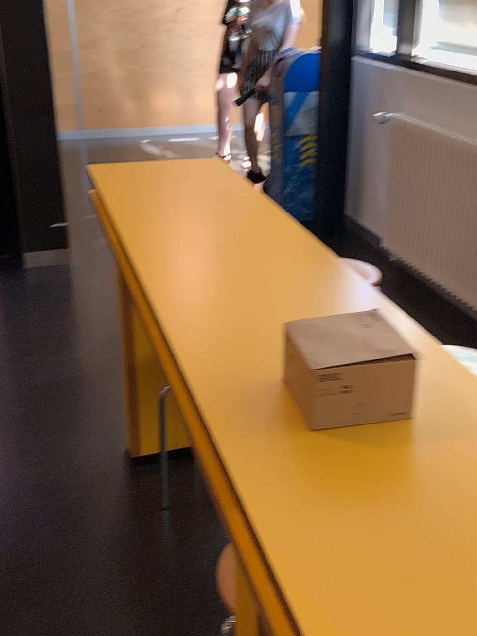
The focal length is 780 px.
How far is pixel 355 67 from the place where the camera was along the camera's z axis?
4.49m

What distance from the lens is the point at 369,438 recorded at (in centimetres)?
119

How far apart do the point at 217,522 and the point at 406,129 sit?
7.95ft

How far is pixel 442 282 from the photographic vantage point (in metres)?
3.85

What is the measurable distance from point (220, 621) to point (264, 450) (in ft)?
3.35

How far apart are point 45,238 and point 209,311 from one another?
2970mm

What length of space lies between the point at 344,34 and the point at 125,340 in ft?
8.53

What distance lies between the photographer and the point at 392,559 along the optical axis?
0.95 m

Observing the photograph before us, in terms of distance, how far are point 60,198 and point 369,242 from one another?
177cm

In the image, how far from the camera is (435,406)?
1270 millimetres

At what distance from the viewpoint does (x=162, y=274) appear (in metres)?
1.81

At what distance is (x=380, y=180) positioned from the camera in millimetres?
4388

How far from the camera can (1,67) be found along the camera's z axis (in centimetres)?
407

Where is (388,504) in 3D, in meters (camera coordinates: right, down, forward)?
(0.20, 0.25, 1.05)

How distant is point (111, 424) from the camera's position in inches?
114

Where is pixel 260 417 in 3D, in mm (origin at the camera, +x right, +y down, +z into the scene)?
(35, 156, 1240)

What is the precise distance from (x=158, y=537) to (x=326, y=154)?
9.65 ft

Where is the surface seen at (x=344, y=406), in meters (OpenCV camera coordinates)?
(0.16, 0.14, 1.20)
